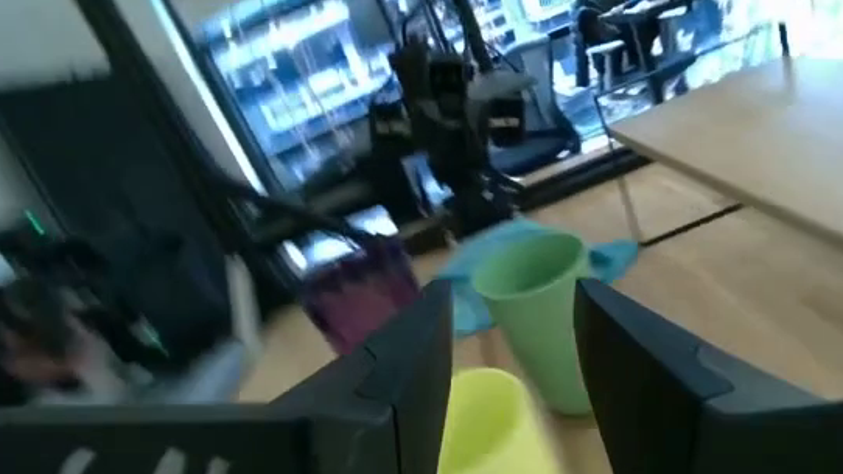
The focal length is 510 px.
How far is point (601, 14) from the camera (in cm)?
314.0
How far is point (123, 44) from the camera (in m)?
0.665
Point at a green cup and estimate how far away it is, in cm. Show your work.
Location: (528, 275)
Edges: (531, 237), (531, 381)
Apparent span = 381 - 237 = 144 px
True span ~ 11.1 cm
Depth = focal length * true span / apparent span = 510 * 11.1 / 144 = 39.3 cm
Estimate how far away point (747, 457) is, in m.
0.051
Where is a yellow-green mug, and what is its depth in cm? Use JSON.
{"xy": [496, 454], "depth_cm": 26.3}
